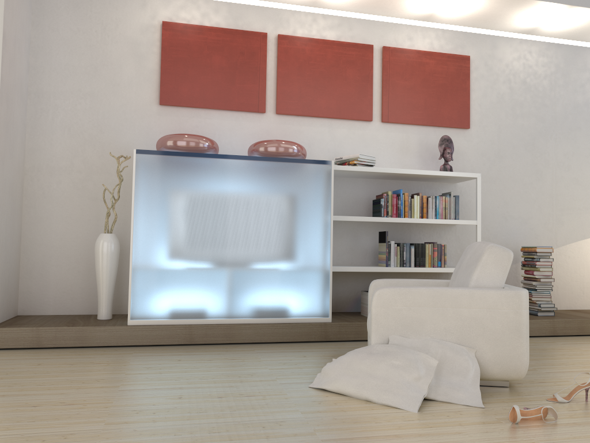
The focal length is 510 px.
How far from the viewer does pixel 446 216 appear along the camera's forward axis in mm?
4983

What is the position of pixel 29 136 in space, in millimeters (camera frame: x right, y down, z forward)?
(-2362, -755, 4539)

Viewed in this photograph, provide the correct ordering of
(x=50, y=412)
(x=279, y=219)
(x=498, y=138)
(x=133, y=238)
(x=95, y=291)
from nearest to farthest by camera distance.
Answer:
(x=50, y=412) < (x=133, y=238) < (x=279, y=219) < (x=95, y=291) < (x=498, y=138)

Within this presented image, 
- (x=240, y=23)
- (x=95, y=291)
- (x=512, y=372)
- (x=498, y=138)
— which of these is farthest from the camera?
(x=498, y=138)

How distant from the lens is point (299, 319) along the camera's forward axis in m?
4.32

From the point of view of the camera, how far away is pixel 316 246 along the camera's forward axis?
4.38 m

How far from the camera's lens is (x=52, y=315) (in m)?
4.47

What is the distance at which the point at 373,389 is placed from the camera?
268 cm

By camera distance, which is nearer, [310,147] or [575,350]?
[575,350]

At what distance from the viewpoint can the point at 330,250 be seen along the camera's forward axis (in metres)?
4.41

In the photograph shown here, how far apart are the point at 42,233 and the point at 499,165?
466 centimetres

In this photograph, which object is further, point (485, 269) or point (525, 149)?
point (525, 149)

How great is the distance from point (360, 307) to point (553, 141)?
9.61 feet

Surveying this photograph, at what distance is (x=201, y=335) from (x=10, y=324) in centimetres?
146

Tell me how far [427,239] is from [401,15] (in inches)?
92.7

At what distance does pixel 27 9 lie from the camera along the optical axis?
448cm

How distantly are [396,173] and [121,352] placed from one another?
9.34 feet

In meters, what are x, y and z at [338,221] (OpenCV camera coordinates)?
(0.44, 0.00, 5.14)

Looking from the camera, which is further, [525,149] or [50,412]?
[525,149]

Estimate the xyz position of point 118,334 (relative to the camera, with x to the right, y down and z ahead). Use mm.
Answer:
(-1369, 878, 3960)

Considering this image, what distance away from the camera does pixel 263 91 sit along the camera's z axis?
16.4 feet

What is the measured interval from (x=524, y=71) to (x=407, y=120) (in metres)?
1.57

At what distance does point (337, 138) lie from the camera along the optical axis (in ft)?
17.0
